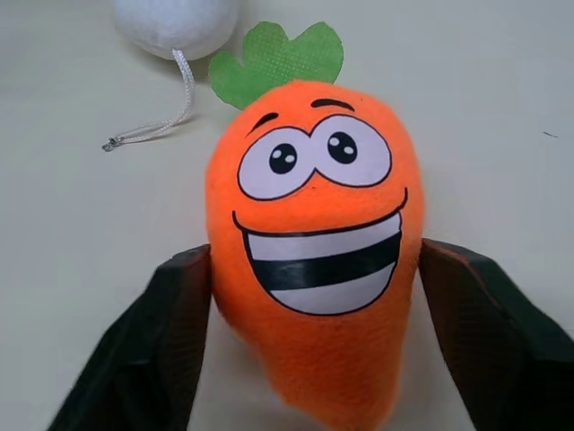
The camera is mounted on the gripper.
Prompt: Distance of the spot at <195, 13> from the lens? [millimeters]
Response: Maybe 140 mm.

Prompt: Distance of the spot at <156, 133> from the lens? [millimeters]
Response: Maybe 150 mm.

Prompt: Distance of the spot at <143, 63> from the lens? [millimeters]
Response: Maybe 170 mm.

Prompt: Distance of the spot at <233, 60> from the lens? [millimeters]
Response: Maybe 133 mm.

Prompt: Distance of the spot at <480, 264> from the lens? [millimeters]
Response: Maybe 77 mm.

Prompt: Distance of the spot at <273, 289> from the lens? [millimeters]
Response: Maybe 88 mm.

